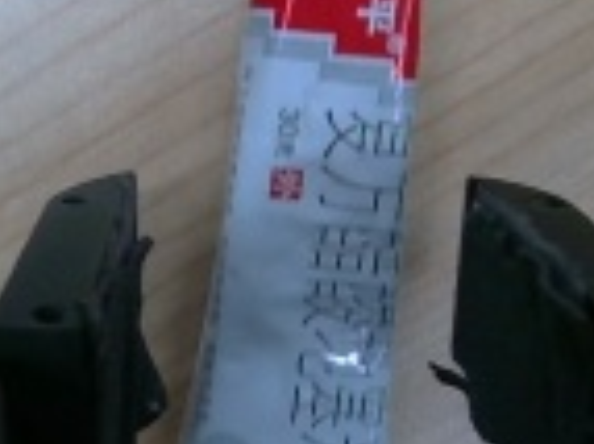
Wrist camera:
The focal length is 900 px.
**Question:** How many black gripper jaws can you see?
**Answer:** There are two black gripper jaws.

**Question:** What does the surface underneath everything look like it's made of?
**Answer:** It looks like light-coloured wood or a wood-effect laminate.

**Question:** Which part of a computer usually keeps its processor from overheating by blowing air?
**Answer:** The cooling fan

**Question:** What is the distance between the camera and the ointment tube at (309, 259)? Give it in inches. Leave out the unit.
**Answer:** 4.1

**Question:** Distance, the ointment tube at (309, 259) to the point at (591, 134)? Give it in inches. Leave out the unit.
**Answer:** 1.7

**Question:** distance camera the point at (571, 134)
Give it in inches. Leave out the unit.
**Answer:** 4.8

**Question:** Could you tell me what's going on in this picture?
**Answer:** A pale tube or packet with a red end and dark Chinese characters lies on a surface with a wood-grain look. Black gripper jaws reach in from the left and right, with the item lying between them. The image is rather blurry.

